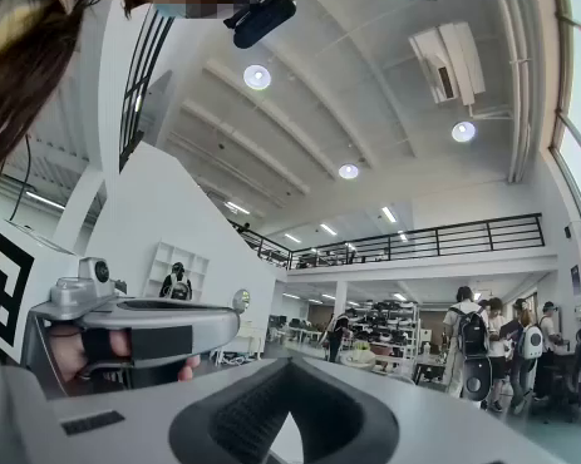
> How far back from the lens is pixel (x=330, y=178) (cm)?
689.0cm.
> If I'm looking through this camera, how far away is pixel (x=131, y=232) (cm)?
255.2cm.
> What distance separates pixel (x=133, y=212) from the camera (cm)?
265.1cm.
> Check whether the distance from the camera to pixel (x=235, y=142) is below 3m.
No.
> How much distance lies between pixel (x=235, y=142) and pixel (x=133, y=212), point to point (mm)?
4144mm.
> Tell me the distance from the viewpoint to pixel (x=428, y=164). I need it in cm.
471.0cm.
